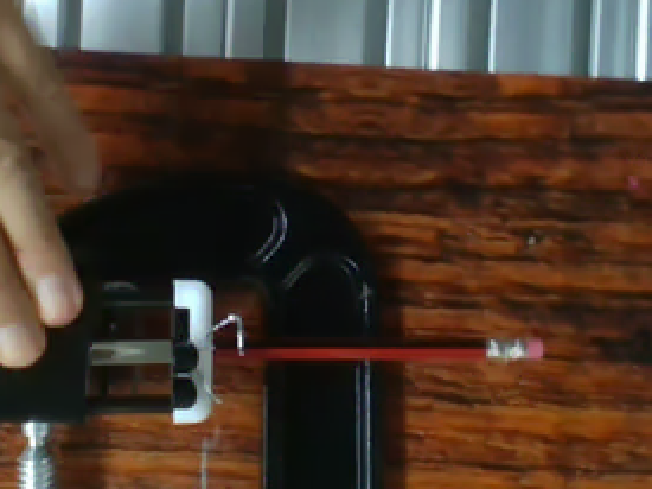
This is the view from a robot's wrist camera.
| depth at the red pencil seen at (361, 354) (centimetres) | 40.1 |
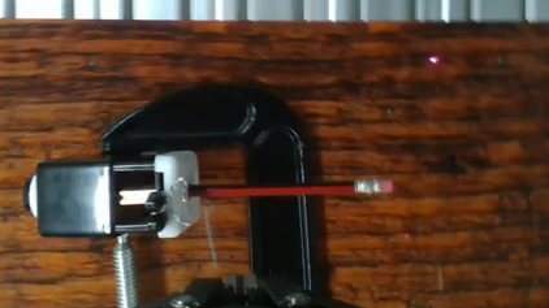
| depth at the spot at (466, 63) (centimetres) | 41.8 |
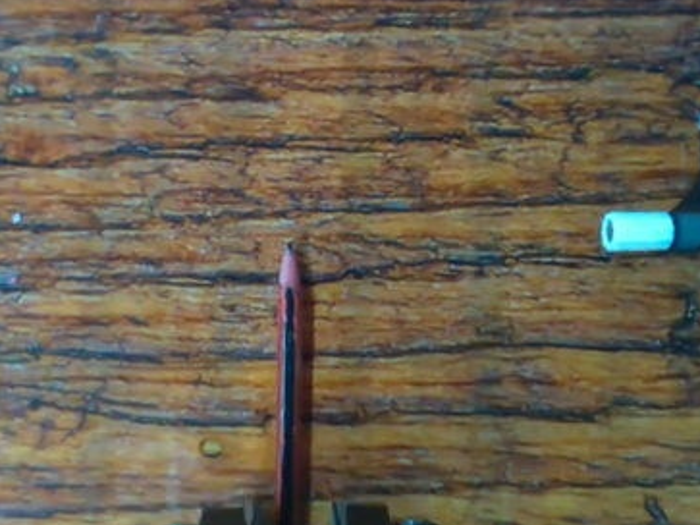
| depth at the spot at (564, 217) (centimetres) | 27.1 |
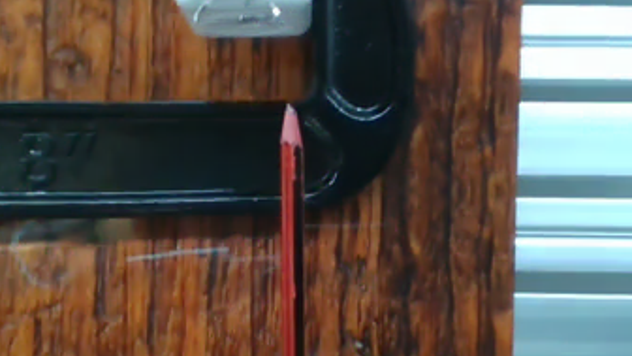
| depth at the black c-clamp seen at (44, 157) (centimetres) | 34.1 |
